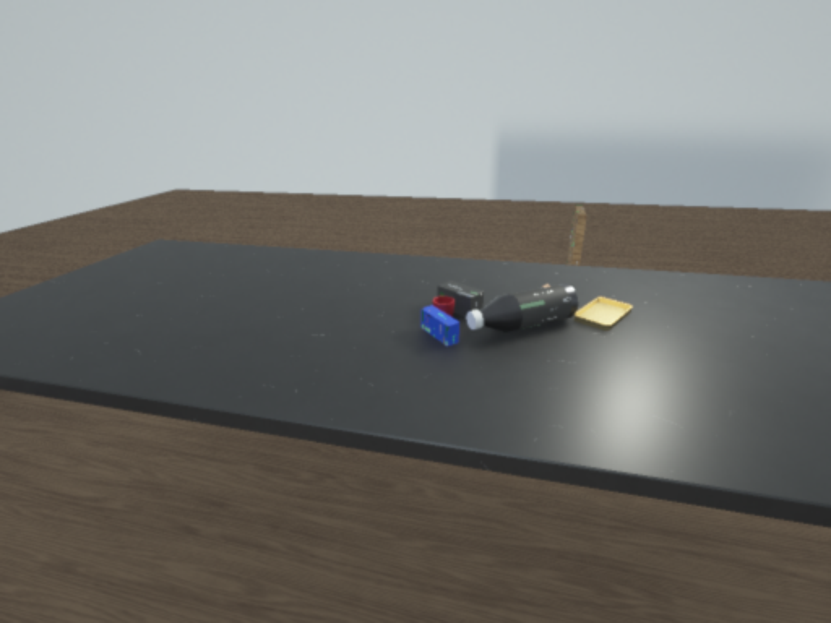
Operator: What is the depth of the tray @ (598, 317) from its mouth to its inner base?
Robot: Approximately 1.0 cm.
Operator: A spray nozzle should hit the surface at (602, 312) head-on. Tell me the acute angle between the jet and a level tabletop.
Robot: Approximately 89 deg.
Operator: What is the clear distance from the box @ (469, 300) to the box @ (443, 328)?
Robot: Approximately 6.3 cm.
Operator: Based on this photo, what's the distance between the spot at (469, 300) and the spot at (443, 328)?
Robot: Approximately 10.5 cm.
